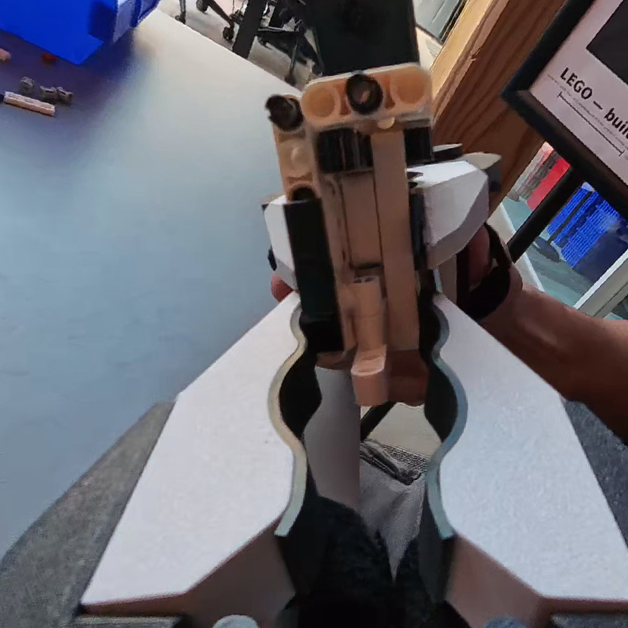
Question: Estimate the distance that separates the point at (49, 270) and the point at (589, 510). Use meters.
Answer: 0.239 m.

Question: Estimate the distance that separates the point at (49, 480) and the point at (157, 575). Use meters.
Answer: 0.129 m.

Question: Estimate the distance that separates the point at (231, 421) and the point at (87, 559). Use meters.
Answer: 0.030 m.

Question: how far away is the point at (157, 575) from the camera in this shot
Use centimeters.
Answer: 6.6 cm.

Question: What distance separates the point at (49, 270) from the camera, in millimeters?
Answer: 245 mm.

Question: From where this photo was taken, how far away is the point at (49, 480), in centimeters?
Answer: 17.6 cm.

